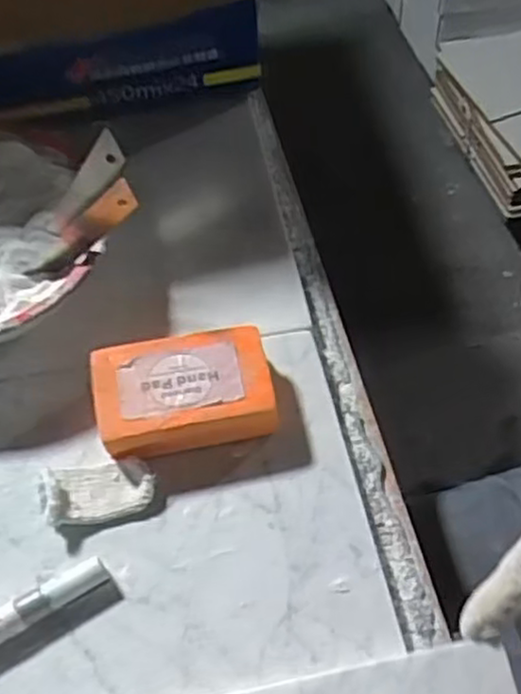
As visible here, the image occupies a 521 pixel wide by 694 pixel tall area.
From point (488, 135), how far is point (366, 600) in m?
1.33

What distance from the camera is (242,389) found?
1.328ft

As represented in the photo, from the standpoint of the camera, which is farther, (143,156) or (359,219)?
(359,219)

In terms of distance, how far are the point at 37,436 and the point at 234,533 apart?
0.13m

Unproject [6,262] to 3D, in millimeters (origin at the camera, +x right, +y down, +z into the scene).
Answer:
(-138, -43, 455)

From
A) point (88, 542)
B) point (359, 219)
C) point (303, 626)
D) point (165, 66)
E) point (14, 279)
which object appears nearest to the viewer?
point (303, 626)

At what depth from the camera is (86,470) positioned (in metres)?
0.41

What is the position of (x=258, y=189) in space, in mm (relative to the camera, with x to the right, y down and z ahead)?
(4, -109, 552)

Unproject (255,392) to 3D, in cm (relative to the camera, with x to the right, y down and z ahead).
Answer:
(0.0, 2.7, 40.4)

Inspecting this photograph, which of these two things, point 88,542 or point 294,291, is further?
point 294,291

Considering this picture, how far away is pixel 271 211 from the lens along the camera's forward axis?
0.54m

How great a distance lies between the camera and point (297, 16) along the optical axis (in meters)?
1.97

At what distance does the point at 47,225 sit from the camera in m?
0.47

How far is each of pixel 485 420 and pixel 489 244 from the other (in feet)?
1.48

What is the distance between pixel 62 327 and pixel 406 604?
26.2cm

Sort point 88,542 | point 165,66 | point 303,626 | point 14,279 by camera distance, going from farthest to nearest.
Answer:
point 165,66, point 14,279, point 88,542, point 303,626

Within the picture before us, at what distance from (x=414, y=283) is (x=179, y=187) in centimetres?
113.2

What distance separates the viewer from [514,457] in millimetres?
1312

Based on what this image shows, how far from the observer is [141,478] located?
400 millimetres

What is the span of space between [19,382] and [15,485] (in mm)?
69

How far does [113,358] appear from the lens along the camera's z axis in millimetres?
423

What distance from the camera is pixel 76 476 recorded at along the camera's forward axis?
0.41 meters

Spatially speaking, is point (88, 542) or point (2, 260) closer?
point (88, 542)
